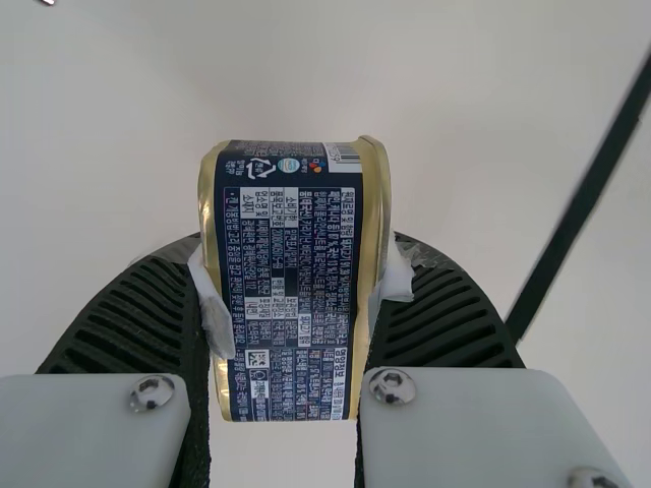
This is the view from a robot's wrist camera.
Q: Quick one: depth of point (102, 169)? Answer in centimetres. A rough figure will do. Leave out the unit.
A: 24
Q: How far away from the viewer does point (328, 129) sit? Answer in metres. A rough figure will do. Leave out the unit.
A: 0.26
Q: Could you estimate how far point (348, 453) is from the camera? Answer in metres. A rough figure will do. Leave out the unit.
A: 0.28
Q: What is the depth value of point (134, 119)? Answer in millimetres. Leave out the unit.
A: 241
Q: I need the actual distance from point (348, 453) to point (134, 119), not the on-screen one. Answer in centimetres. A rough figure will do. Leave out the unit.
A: 26
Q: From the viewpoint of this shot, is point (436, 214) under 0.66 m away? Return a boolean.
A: True
